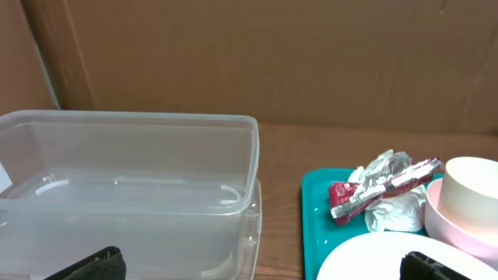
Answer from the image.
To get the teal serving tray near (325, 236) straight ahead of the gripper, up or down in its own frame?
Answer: Down.
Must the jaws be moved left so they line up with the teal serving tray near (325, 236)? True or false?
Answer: False.
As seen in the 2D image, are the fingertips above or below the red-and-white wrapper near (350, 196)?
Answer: Below.
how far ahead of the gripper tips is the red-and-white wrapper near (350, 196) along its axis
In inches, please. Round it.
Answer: Approx. 8 inches.
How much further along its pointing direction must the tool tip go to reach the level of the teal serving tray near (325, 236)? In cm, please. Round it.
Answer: Approx. 19 centimetres.
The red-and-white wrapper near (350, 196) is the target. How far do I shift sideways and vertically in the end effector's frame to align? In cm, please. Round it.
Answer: Right by 10 centimetres, down by 11 centimetres.
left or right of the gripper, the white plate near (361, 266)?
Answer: Right.
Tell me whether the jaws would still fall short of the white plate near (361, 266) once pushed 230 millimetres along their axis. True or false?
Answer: False.
